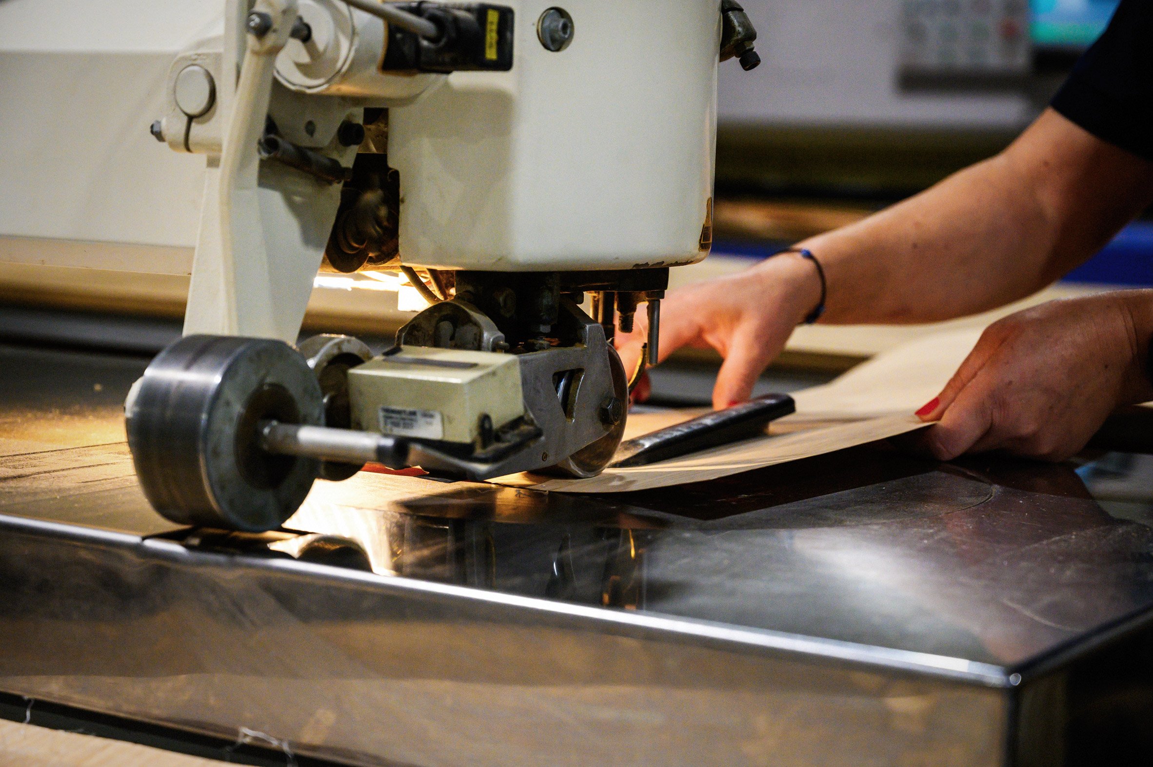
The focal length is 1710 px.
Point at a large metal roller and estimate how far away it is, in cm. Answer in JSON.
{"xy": [222, 430], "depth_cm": 76.1}
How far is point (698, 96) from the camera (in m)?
0.905
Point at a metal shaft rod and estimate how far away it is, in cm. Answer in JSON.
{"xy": [333, 444], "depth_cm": 76.8}
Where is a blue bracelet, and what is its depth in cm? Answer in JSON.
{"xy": [824, 284], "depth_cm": 136.9}
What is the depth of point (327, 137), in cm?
86.1
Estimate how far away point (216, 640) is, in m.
0.784
